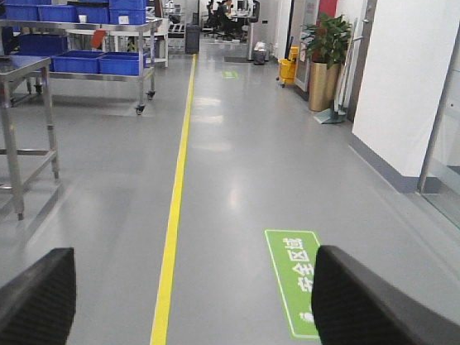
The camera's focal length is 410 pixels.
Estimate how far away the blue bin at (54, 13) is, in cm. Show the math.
Real size ≈ 36.5 cm
Edge pixels: (39, 13), (76, 13)
Apparent size = 76 - 39 = 37 px
Distance = focal length * real size / apparent size = 410 * 36.5 / 37 = 404.5 cm
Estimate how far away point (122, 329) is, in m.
1.494
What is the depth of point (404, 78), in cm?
272.4
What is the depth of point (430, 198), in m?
2.605
